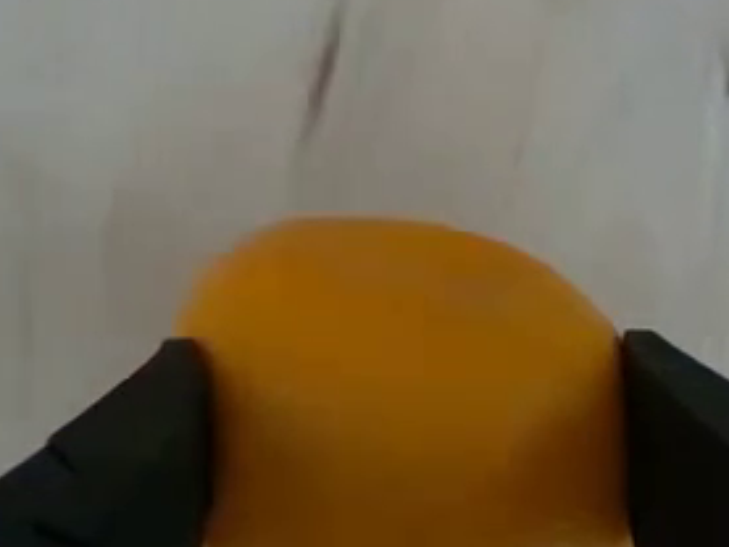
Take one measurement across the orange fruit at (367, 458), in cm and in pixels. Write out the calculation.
Actual size ≈ 4.5 cm
Edges: (217, 465), (622, 448)
Apparent size = √((622 - 217)² + (465 - 448)²) = 405 px
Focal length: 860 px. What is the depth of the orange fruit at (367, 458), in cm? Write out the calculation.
Depth = focal length × actual size / apparent size = 860 × 4.5 / 405 = 9.6 cm
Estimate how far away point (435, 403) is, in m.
0.091
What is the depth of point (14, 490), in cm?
6.7
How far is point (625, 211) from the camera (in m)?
0.214
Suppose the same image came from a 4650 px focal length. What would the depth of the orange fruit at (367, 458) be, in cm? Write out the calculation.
Depth = focal length × actual size / apparent size = 4650 × 4.5 / 405 = 51.7 cm
